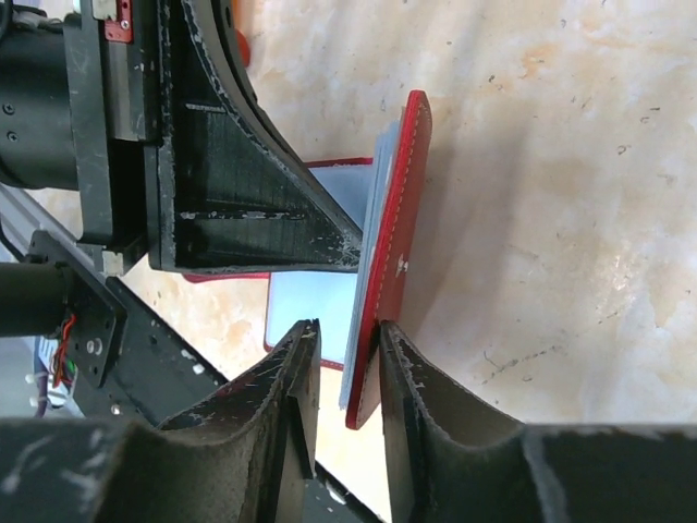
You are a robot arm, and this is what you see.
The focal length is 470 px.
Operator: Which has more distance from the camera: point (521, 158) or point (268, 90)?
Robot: point (268, 90)
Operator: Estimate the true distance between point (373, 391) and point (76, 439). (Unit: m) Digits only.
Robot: 0.125
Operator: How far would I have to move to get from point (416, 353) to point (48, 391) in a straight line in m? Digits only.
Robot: 0.466
